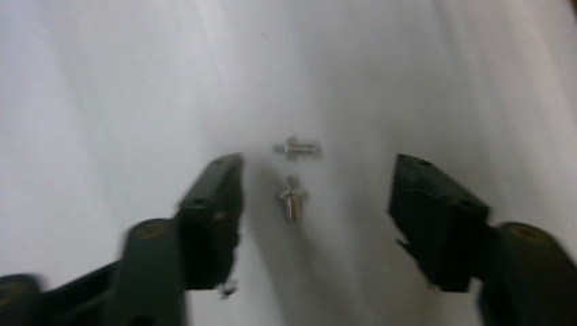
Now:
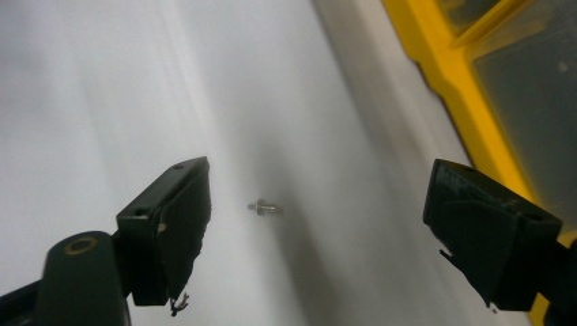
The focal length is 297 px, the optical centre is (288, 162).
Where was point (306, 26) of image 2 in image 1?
out of view
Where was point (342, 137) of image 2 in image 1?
[414, 53]
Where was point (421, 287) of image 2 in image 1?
hidden
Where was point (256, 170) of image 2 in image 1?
[286, 98]
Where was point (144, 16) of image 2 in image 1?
out of view
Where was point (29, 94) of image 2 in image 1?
out of view
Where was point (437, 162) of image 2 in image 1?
on the gripper
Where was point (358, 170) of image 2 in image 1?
[435, 102]
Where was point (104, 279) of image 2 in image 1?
on the gripper
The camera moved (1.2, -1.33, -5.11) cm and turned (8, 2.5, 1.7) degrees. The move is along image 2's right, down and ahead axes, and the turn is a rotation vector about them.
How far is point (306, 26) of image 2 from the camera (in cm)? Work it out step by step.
Match in image 1: out of view, so can't triangulate
Estimated depth ≈ 18.5 cm
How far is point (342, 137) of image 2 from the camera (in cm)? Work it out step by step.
Match in image 1: (414, 53)
Lens distortion: small
Without the rotation = (414, 53) rotated by (-8, -2.5, -1.7) degrees = (392, 96)
Parallax in x = 392 − 342 = 50 px
Pixels from centre = 392 − 288 = 104 px
Depth = (focal length × move right − pixels from centre × move ahead) / parallax = (297 × 1.2 − 104 × (-5.11)) / 50 = (356.4 − (-531.44)) / 50 = 887.84 / 50 = 17.8 cm
